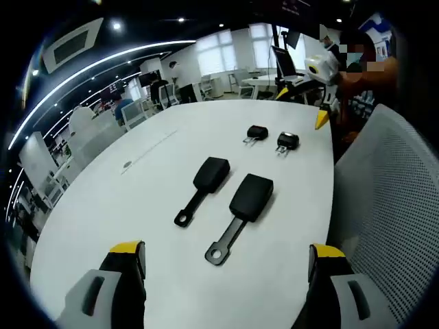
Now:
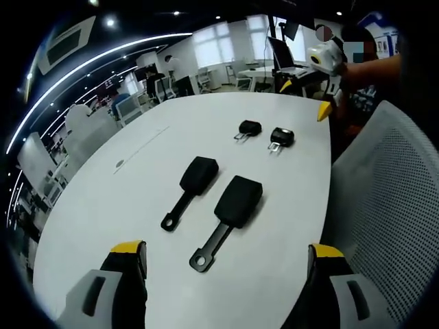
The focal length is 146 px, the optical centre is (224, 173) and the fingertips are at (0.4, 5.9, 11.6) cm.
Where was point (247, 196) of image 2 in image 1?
[260, 192]
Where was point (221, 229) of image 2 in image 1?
[236, 224]
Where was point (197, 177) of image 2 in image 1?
[210, 176]
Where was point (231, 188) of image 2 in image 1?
[244, 185]
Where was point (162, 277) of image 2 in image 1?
[177, 271]
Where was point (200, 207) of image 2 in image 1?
[213, 204]
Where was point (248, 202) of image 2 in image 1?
[261, 198]
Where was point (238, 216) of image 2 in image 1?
[252, 210]
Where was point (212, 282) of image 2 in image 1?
[227, 276]
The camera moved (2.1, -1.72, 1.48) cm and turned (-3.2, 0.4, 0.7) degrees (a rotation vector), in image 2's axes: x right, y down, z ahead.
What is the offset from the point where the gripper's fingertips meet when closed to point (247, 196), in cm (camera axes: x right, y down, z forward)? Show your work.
Match in image 1: (260, 192)
Lens distortion: small
Corrected for the turn = (260, 192) rotated by (3.2, -0.4, -0.7) degrees = (259, 183)
Disparity in y = 183 - 196 = -13 px
Pixels from centre = 183 - 173 = 10 px
Depth = (focal length * move down - pixels from centre * move ahead) / disparity = (146 * (-1.72) - 10 * 1.48) / (-13) = (-251.12 - 14.8) / (-13) = -265.92 / (-13) = 20.5 cm
Right of the camera = (x - centre x) * depth / focal length = (247 - 224) * 20.5 / 146 = 3.2 cm
Down from the camera = (y - centre y) * depth / focal length = (196 - 173) * 20.5 / 146 = 3.2 cm
Offset = (right, down, depth) - fingertips = (3.2, 3.2, 20.5) - (0.4, 5.9, 11.6) = (2.8, -2.7, 8.9) cm
Between the fingers? no
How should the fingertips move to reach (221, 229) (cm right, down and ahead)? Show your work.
Match in image 1: (236, 224)
Lens distortion: small
Corrected for the turn = (236, 224) rotated by (3.2, -0.4, -0.7) degrees = (235, 215)
Disparity in x = 235 - 221 = 14 px
Pixels from centre = 235 - 224 = 11 px
Depth = (focal length * move right - pixels from centre * move ahead) / disparity = (146 * 2.1 - 11 * 1.48) / 14 = (306.6 - 16.28) / 14 = 290.32 / 14 = 20.7 cm
Right of the camera ~ -0.4 cm
Down from the camera ~ 8.5 cm
Offset = (right, down, depth) - fingertips = (-0.4, 8.5, 20.7) - (0.4, 5.9, 11.6) = (-0.8, 2.6, 9.1) cm
Between the fingers? no
